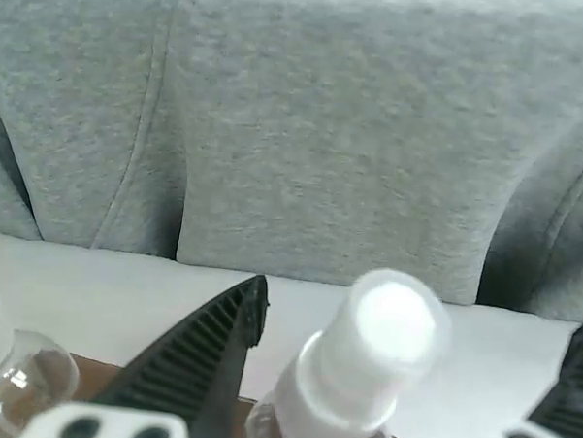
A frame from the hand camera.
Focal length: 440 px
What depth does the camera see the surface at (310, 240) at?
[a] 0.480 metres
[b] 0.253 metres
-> b
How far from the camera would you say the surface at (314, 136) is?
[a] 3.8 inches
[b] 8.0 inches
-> b
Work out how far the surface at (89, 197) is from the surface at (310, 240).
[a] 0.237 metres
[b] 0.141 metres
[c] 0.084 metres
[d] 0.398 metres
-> b
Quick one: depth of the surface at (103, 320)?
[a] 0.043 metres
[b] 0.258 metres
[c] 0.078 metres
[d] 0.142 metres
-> b
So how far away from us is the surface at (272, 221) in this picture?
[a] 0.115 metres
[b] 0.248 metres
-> b
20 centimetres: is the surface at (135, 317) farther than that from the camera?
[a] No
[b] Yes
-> b
